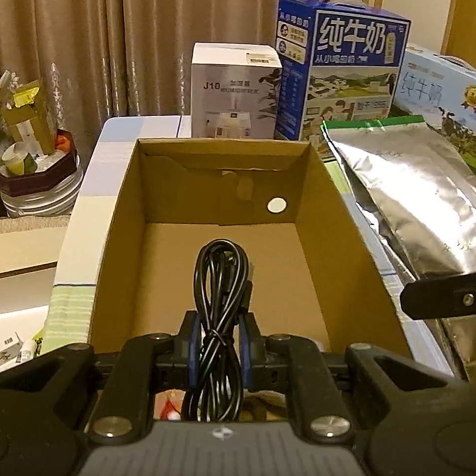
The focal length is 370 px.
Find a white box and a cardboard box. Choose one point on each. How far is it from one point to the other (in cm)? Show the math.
White box: at (233, 79), depth ~ 51.4 cm
Cardboard box: at (186, 194), depth ~ 46.7 cm
Offset across the image ~ 18.5 cm
Depth offset = 51.4 - 46.7 = 4.7 cm
Distance = sqrt(offset across the image**2 + depth offset**2) = sqrt(18.5**2 + 4.7**2) = 19.1 cm
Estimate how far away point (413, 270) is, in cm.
15.7
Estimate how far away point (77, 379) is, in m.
0.079
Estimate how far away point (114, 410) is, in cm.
6.4
